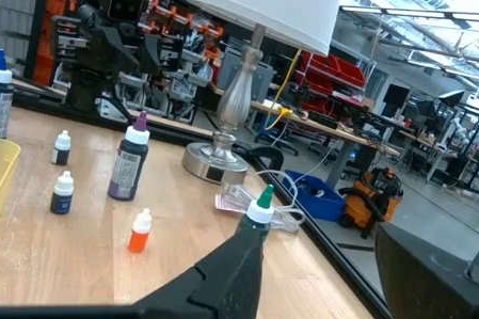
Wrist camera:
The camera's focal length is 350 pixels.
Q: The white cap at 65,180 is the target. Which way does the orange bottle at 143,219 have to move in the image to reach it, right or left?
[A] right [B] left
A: [B] left
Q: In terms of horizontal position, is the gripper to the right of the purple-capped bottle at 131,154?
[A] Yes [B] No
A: [A] Yes
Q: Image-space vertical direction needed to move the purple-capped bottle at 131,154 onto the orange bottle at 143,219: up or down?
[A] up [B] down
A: [B] down
